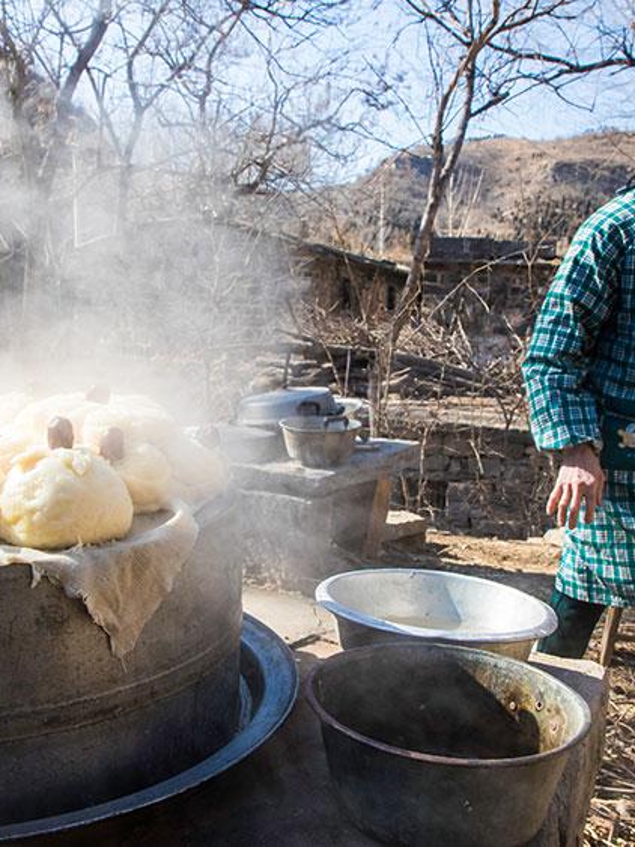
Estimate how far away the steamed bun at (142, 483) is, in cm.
192.9
